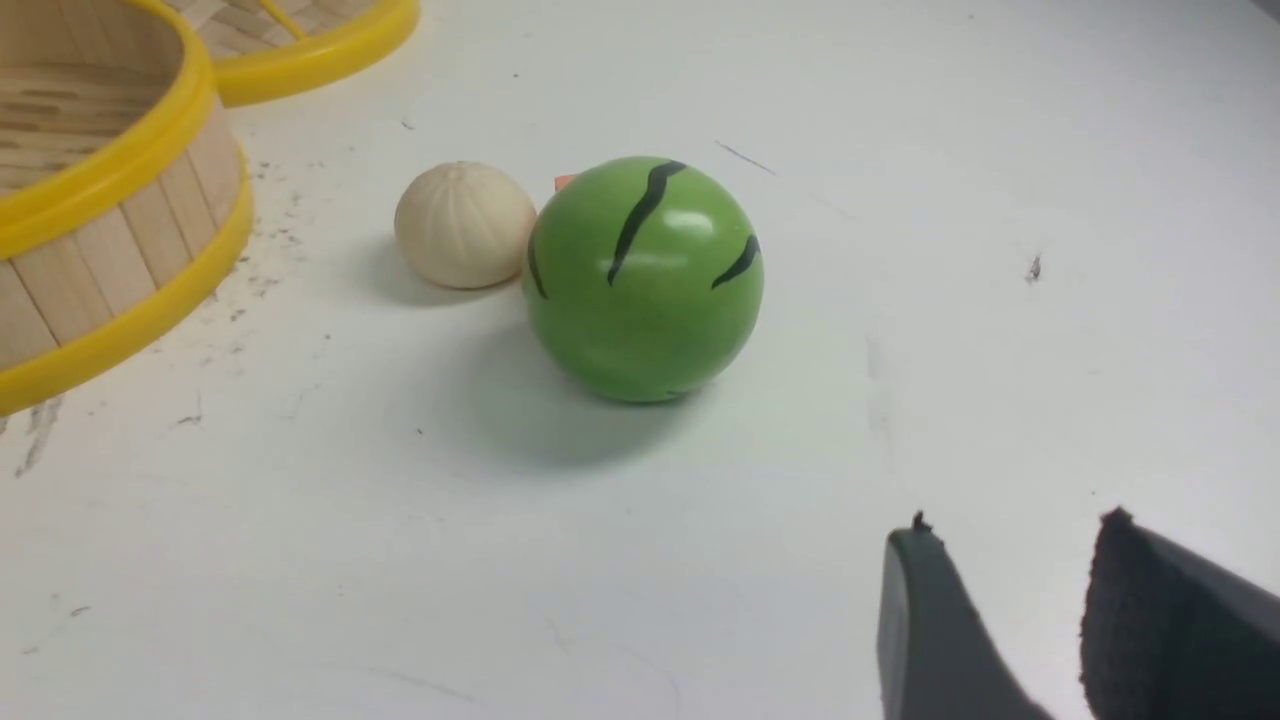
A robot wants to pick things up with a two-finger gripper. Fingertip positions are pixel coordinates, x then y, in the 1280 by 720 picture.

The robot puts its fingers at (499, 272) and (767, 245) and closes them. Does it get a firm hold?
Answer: Yes

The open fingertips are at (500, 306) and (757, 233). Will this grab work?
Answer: Yes

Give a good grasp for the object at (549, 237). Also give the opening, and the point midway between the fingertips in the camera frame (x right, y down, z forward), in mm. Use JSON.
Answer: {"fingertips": [[499, 289], [776, 261]], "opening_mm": 86, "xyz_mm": [-6, -31, 277]}

